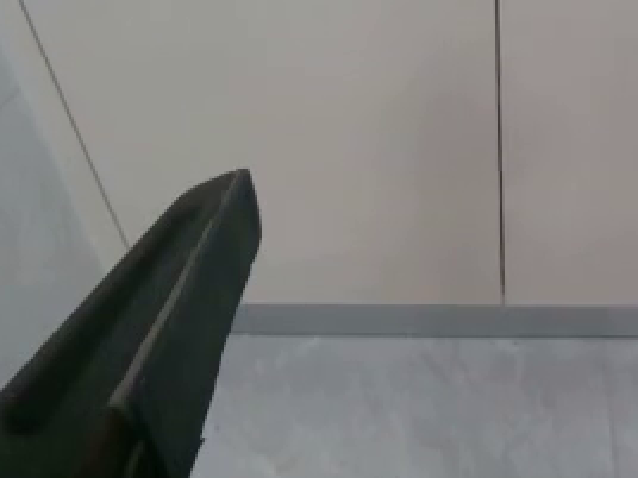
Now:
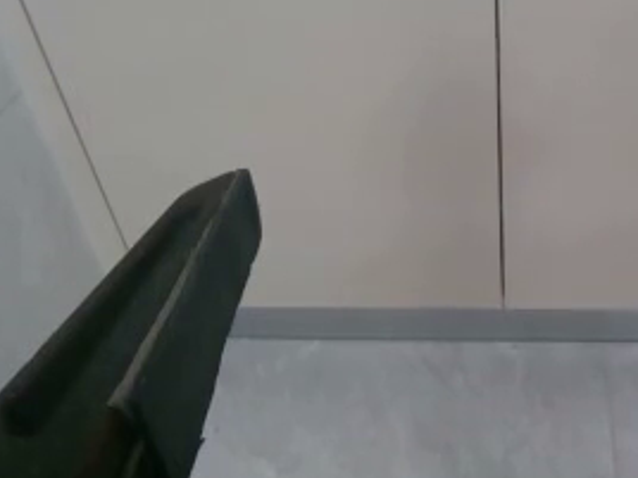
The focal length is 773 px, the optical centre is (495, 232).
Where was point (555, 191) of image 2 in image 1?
[555, 188]
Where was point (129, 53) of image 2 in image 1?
[128, 50]
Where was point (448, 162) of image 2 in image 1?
[448, 160]
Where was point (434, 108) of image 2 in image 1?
[434, 105]
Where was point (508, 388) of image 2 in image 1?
[508, 386]
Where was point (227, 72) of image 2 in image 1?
[226, 69]
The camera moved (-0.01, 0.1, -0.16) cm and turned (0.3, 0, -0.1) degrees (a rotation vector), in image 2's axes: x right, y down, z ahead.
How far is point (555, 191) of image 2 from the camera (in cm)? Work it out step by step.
Same point in image 1: (555, 188)
Lens distortion: small
Corrected for the turn = (555, 188) rotated by (-0.3, 0, 0.1) degrees = (555, 192)
Disparity in y = 192 - 191 = 1 px, too small to triangulate
Depth ≈ 77.1 cm
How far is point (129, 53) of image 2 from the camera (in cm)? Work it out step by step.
Same point in image 1: (128, 50)
Lens distortion: small
Corrected for the turn = (128, 50) rotated by (-0.3, 0, 0.1) degrees = (129, 54)
Disparity in y = 54 - 53 = 1 px, too small to triangulate
Depth ≈ 67.9 cm
